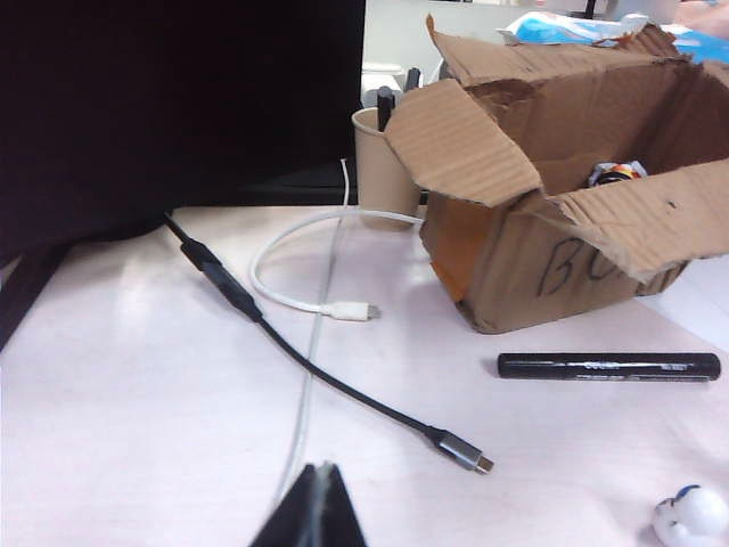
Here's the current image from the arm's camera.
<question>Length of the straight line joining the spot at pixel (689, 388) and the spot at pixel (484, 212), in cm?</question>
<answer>17</answer>
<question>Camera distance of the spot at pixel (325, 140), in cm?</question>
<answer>44</answer>
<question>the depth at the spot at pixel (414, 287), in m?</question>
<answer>0.40</answer>
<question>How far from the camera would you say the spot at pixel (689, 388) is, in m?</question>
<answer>0.33</answer>
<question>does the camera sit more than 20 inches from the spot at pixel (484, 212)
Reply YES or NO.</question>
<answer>NO</answer>
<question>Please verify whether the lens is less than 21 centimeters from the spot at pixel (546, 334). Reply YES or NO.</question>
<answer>NO</answer>
